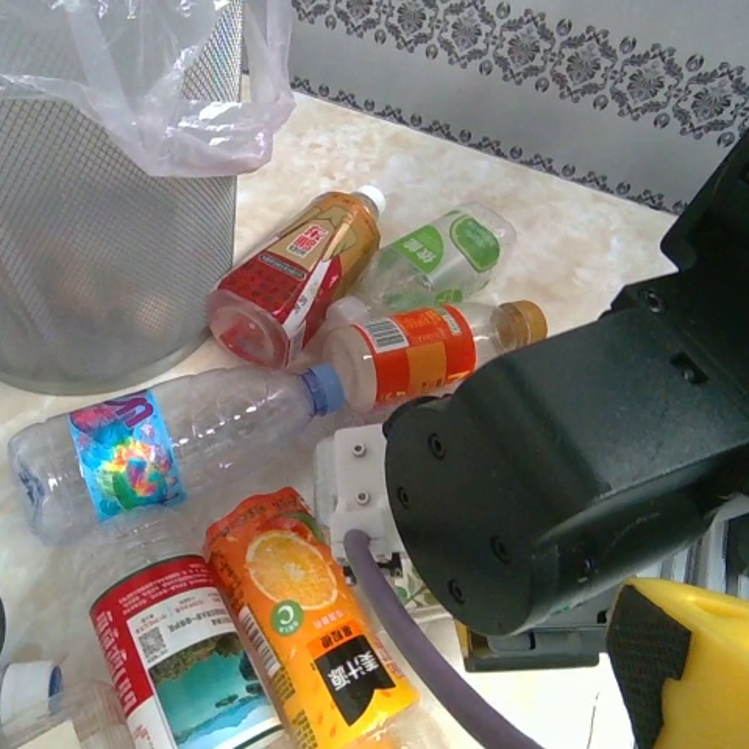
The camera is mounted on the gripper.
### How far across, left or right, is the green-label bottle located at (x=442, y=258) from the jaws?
Right 9.9 cm

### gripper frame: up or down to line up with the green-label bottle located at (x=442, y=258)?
Down

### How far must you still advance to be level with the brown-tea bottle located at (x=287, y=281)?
32.5 cm

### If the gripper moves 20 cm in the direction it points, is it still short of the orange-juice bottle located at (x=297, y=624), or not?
Nope

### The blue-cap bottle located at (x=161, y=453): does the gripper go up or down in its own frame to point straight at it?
Down

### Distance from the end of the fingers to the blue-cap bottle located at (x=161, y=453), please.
24.8 cm

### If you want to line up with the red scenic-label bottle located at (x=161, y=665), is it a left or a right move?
Left

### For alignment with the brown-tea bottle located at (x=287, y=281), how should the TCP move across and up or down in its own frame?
Left 1.1 cm / down 4.8 cm

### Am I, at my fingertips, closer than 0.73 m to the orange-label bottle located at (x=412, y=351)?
Yep

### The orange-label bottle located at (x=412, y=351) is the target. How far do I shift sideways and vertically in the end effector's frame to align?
Right 6.7 cm / down 8.1 cm

